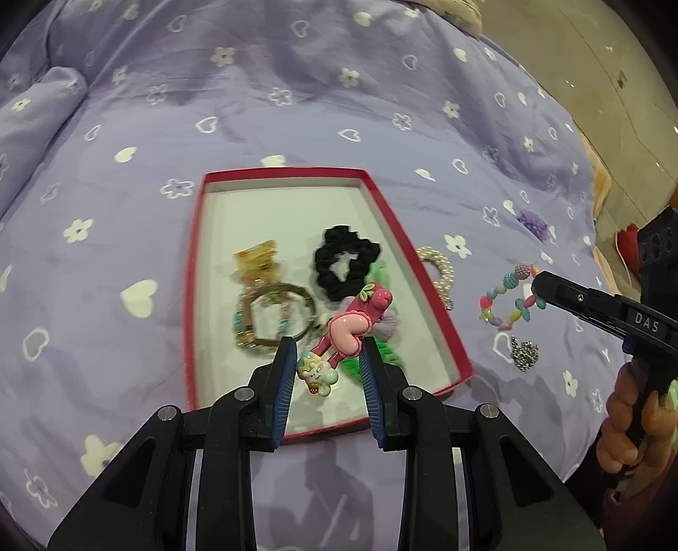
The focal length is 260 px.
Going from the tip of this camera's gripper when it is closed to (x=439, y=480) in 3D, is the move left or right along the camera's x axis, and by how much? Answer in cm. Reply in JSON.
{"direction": "right", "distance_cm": 2.6}

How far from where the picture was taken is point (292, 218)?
0.949 feet

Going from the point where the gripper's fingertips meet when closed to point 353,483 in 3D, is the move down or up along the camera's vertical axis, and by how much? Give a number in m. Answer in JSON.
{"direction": "down", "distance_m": 0.094}

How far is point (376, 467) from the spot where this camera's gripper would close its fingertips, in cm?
9.4

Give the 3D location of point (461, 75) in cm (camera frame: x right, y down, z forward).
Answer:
(30.1, -45.5, 39.2)

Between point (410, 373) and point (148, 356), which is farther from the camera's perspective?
point (410, 373)

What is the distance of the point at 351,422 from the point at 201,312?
147 millimetres

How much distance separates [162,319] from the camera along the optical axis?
0.186m

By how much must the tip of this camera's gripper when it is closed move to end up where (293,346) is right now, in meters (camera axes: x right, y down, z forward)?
(-0.015, -0.005, -0.018)

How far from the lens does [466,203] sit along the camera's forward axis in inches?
15.12

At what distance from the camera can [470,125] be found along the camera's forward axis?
45.9cm

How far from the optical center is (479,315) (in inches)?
10.17

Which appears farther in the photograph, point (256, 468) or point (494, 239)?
point (494, 239)

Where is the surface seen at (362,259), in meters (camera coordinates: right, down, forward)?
(0.033, -0.019, 0.242)

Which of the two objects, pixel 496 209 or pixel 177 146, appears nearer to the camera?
pixel 177 146

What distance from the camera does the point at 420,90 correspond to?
0.426m

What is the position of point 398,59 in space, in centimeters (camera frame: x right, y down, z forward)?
(14.7, -45.4, 38.5)

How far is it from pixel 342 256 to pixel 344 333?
151 millimetres

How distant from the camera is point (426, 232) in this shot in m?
0.323

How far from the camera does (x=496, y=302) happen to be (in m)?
0.277

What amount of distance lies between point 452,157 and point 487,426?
548 millimetres

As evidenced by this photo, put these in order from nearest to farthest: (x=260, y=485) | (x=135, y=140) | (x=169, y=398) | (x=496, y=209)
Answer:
(x=260, y=485) → (x=169, y=398) → (x=135, y=140) → (x=496, y=209)

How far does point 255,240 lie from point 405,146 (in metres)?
0.339

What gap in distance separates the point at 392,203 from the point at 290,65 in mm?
318

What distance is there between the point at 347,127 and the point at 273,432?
461mm

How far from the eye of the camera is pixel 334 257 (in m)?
0.252

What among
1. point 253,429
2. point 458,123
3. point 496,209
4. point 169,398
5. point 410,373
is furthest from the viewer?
point 458,123
